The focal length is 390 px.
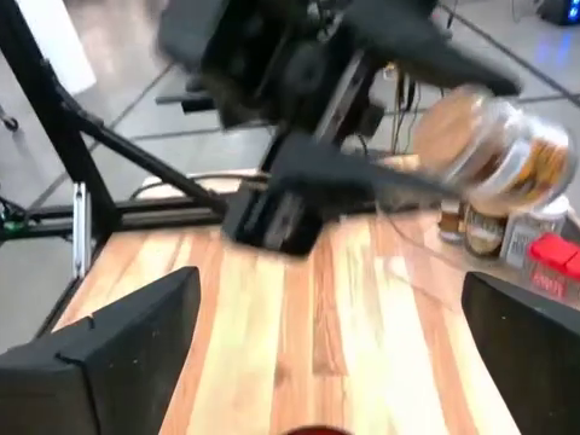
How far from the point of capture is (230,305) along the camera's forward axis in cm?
54.0

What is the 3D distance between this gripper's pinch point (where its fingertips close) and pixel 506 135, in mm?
88

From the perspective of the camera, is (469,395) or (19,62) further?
(19,62)

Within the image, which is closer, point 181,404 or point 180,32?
point 180,32

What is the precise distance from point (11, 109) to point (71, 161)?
4028 mm

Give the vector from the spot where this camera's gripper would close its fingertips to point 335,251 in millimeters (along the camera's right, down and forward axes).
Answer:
(56, 33, 487)

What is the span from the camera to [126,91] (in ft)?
13.424

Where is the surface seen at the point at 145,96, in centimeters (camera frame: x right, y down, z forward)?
(-146.3, -123.2, 400.8)

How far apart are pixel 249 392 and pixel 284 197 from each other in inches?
12.49

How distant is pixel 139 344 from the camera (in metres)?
0.074

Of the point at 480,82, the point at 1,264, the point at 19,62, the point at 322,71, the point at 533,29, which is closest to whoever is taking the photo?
the point at 480,82

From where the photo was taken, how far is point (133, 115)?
3634 mm

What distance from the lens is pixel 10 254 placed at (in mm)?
2068

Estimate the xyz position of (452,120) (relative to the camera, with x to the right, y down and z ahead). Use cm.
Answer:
(6.1, -3.7, 14.7)

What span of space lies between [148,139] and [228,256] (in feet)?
9.393

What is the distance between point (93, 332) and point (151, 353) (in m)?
0.014

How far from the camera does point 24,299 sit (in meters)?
1.787

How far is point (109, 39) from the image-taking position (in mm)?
5174

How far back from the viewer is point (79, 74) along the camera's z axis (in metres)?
3.856

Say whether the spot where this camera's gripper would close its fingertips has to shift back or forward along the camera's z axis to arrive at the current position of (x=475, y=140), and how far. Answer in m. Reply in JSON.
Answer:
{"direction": "forward", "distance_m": 0.030}

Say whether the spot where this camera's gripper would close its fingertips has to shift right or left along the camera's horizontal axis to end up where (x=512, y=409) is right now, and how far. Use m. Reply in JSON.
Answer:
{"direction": "right", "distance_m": 0.036}

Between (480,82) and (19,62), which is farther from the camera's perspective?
(19,62)

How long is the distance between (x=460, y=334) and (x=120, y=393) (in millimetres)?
464

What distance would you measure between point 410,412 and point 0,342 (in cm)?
180.0

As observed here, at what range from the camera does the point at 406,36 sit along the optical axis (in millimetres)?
163

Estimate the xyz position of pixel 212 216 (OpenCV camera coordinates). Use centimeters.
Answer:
(-13.6, -0.1, 68.9)

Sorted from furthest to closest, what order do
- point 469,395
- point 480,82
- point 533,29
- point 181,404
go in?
point 533,29, point 181,404, point 469,395, point 480,82
